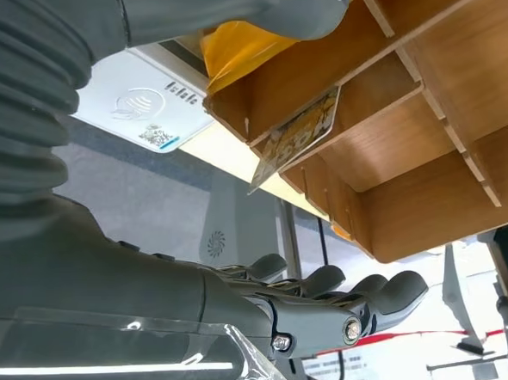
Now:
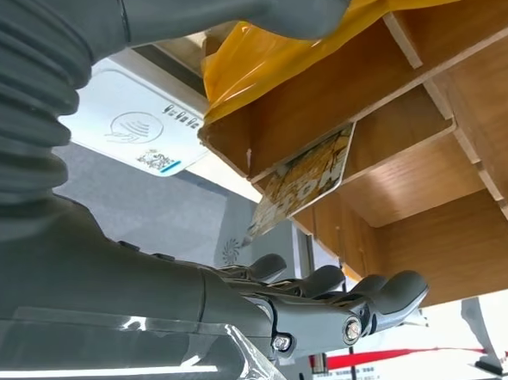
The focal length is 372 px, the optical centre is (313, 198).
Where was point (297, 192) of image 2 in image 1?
[294, 143]
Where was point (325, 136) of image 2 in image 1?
[314, 100]
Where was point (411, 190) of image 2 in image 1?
[389, 155]
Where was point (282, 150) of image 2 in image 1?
[277, 116]
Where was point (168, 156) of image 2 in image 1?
[167, 132]
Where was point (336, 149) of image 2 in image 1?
[325, 107]
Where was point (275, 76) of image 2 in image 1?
[271, 48]
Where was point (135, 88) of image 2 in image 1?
[141, 66]
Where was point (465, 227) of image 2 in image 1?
[437, 185]
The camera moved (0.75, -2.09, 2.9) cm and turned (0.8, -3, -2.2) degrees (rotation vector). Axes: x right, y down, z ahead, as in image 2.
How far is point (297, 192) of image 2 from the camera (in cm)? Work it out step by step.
In image 1: (294, 143)
Lens distortion: small
Corrected for the turn = (294, 143) rotated by (-0.8, 3, 2.2) degrees = (316, 148)
Shift in y = 148 − 192 = -44 px
Pixels from centre = 148 − 198 = -50 px
Depth = (focal length × move down − pixels from centre × move ahead) ÷ shift = (372 × (-2.09) − (-50) × 2.9) ÷ (-44) = (-777.48 − (-145)) ÷ (-44) = -632.48 ÷ (-44) = 14.4 cm
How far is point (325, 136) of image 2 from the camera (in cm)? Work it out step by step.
In image 1: (314, 100)
Lens distortion: small
Corrected for the turn = (314, 100) rotated by (-0.8, 3, 2.2) degrees = (337, 106)
Shift in y = 106 − 136 = -30 px
Pixels from centre = 106 − 198 = -92 px
Depth = (focal length × move down − pixels from centre × move ahead) ÷ shift = (372 × (-2.09) − (-92) × 2.9) ÷ (-30) = (-777.48 − (-266.8)) ÷ (-30) = -510.68 ÷ (-30) = 17.0 cm
